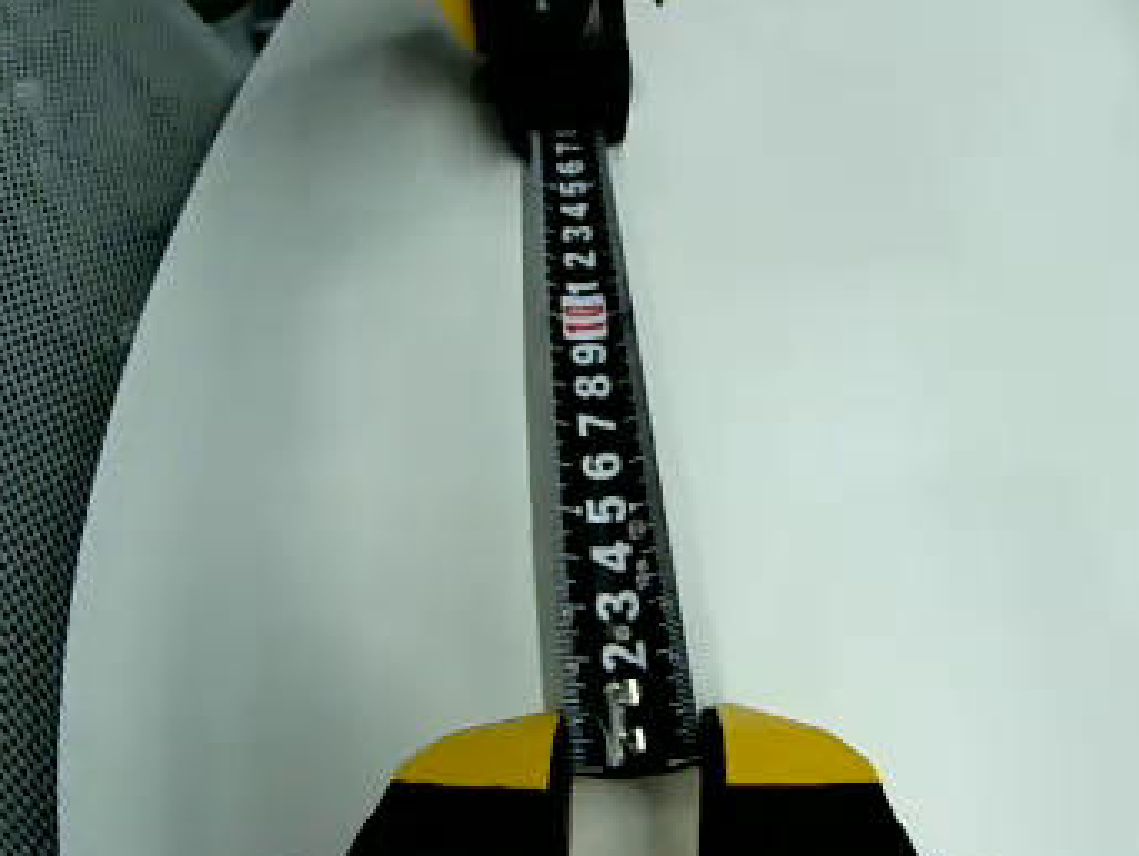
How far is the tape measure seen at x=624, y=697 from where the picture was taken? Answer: 0.12 meters
